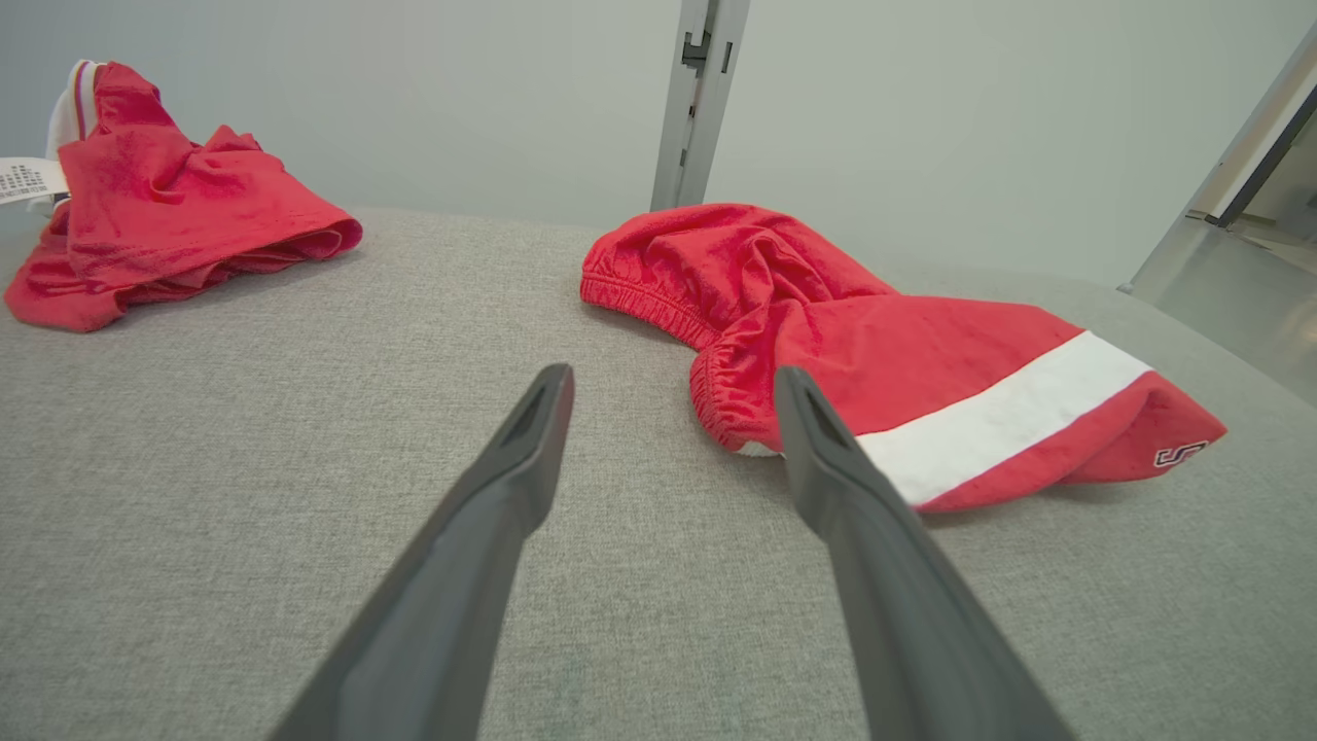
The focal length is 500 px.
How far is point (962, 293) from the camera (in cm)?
43.4
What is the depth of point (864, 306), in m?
0.265
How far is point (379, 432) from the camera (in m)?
0.207
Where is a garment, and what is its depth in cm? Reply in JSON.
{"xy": [884, 349], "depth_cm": 24.5}
